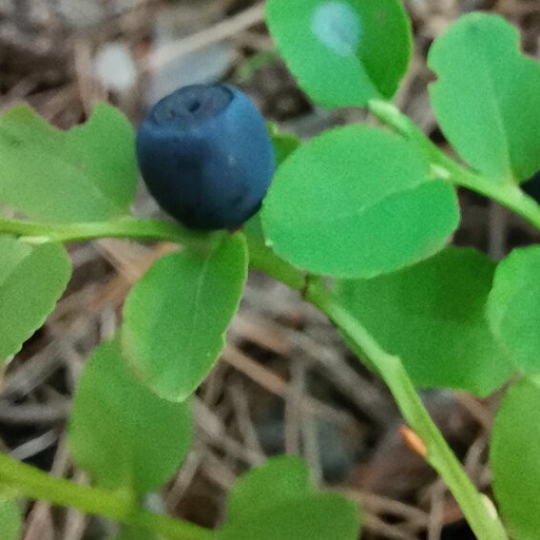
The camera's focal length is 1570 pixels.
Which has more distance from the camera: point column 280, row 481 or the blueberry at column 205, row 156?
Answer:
Point column 280, row 481 is the farther one.
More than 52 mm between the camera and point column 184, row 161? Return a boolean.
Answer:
true
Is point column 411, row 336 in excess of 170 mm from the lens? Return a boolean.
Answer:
false
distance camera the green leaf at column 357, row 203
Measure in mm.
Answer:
89 mm from the camera.
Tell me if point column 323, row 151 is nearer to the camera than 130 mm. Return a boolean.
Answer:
true
